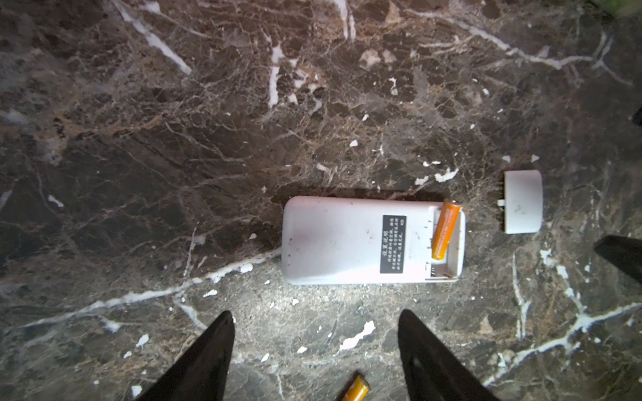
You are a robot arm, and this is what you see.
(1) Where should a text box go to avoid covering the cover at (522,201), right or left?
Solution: left
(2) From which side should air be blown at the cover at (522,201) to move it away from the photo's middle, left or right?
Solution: left
